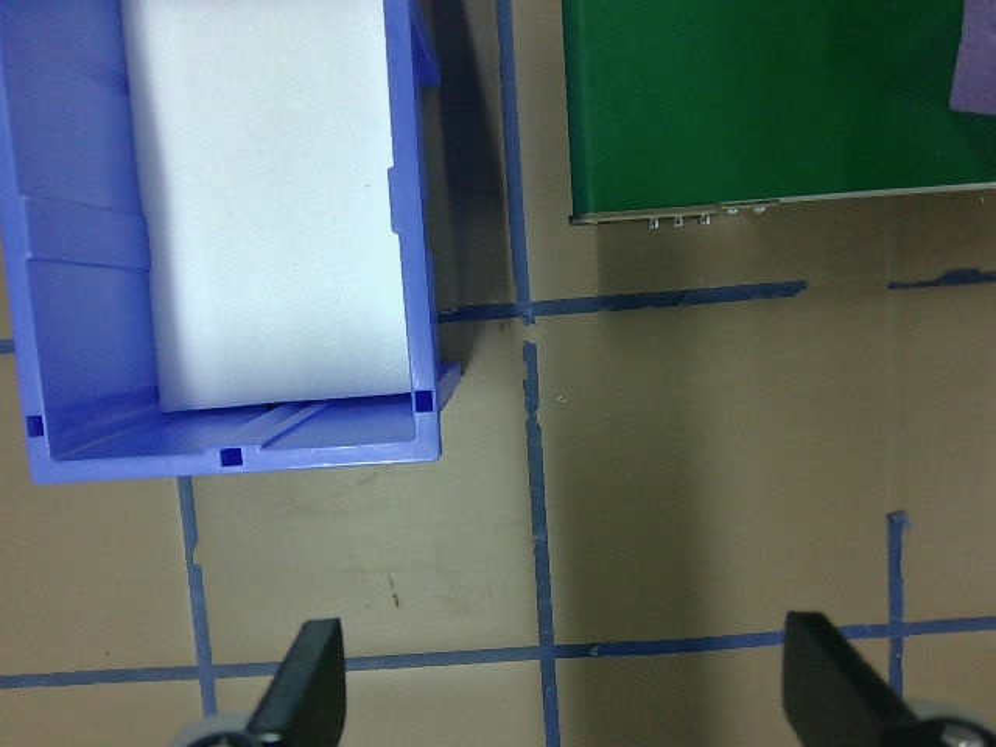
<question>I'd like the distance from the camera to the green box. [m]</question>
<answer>0.386</answer>
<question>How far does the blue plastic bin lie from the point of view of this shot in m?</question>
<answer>0.372</answer>
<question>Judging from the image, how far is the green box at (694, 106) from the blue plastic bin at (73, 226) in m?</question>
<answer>0.332</answer>
